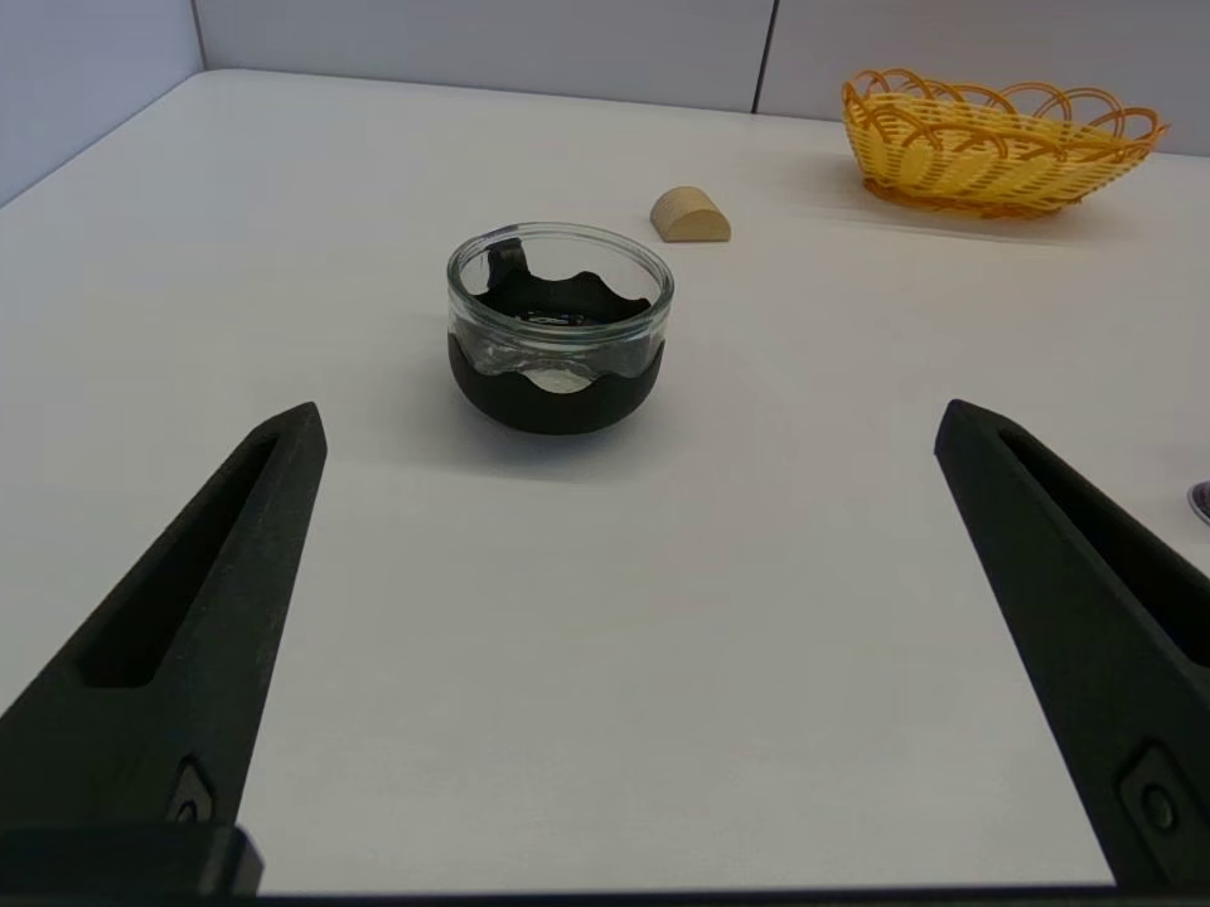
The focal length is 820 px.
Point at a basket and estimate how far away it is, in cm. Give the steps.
Location: (968, 155)
Endpoints: (847, 134), (1138, 162)
Size in the image = √((1138 − 847)² + (162 − 134)²) = 292 px
Real size ≈ 15.7 cm
Depth = focal length × real size ÷ size in the image = 820 × 15.7 ÷ 292 = 44.1 cm
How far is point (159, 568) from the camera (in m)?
0.09
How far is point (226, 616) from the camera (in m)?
0.08
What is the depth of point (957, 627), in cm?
23.4
